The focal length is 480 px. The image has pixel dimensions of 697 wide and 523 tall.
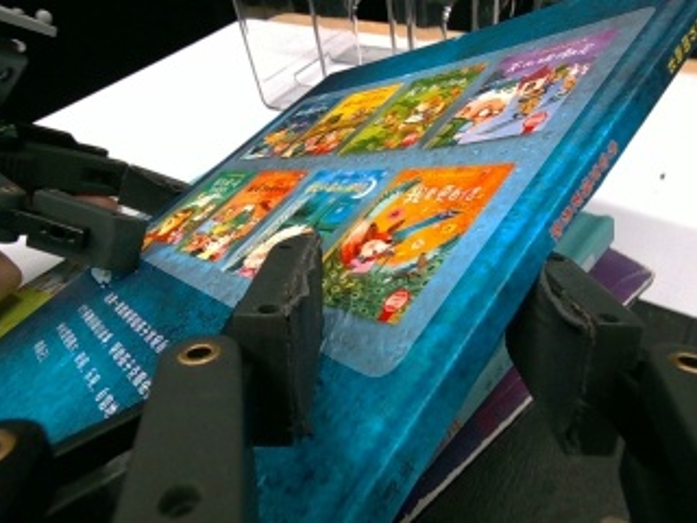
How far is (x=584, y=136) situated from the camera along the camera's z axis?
0.093 metres

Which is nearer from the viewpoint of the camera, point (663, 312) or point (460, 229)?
point (460, 229)

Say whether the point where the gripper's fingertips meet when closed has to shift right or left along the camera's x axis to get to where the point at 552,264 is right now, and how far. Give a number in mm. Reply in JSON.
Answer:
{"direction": "right", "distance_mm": 21}

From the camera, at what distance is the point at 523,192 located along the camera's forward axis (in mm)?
91

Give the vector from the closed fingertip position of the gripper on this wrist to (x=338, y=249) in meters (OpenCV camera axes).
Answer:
(-0.018, -0.009, 0.007)

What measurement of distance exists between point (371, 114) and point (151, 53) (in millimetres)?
1113

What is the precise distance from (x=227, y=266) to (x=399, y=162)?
64mm

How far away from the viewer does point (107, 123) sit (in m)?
0.462

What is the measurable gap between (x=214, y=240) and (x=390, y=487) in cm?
13.2

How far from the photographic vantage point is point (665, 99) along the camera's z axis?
0.344 m

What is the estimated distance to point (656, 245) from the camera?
0.246 m

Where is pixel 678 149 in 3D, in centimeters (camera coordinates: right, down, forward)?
(22.0, -7.5, 30.0)

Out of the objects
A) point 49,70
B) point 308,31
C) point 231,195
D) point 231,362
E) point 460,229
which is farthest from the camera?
point 49,70

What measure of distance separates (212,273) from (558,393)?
116 millimetres

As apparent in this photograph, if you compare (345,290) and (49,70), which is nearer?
(345,290)

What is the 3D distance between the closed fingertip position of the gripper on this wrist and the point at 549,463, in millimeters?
79

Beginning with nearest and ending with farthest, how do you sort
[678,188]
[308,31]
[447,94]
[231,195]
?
[447,94] → [231,195] → [678,188] → [308,31]

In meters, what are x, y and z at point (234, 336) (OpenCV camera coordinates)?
(-0.017, 0.011, 0.071)

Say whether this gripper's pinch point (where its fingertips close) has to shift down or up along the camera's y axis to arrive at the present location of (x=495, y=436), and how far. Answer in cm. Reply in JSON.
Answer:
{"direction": "down", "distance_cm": 4.9}

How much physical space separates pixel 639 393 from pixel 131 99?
539mm

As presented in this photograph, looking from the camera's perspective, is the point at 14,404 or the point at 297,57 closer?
the point at 14,404

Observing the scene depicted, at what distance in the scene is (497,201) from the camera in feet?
0.307

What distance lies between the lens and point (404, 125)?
169 mm

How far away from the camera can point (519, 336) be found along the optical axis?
0.288ft

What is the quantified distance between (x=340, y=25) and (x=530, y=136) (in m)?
0.296

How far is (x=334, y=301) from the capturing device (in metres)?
0.100

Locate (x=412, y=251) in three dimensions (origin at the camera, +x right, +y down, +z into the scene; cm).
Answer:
(1.3, -0.2, 9.8)
